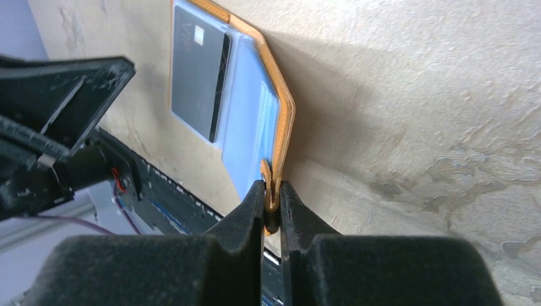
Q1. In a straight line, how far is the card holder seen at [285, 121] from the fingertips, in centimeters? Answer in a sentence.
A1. I estimate 3.7 cm.

